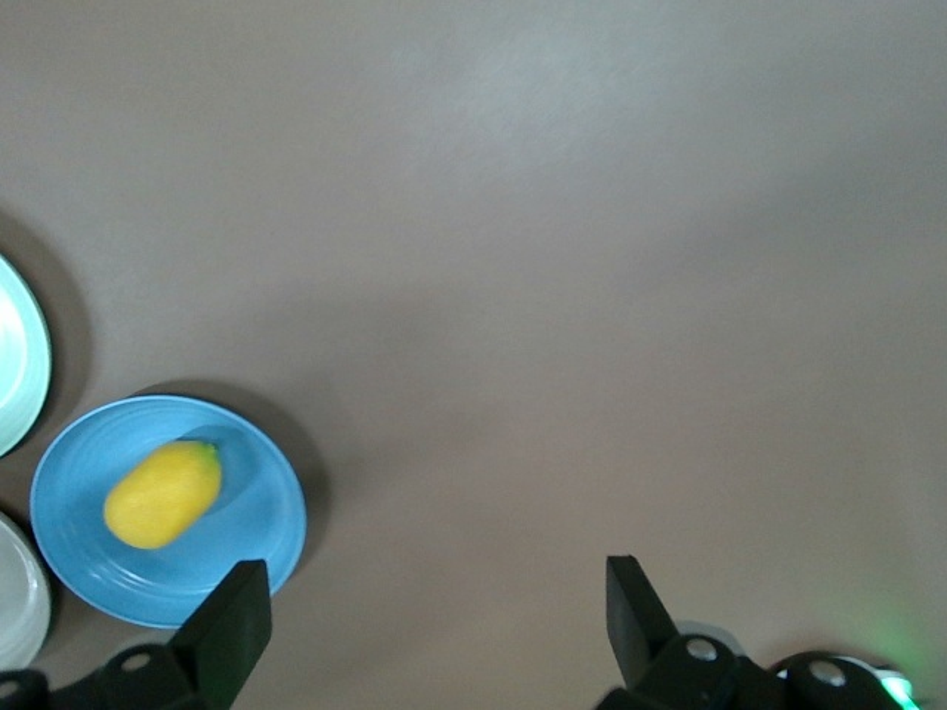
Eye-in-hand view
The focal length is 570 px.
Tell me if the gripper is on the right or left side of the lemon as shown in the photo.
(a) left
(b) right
b
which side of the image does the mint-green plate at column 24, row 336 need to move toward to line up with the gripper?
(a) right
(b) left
a
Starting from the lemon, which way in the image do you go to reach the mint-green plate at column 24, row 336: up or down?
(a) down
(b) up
b
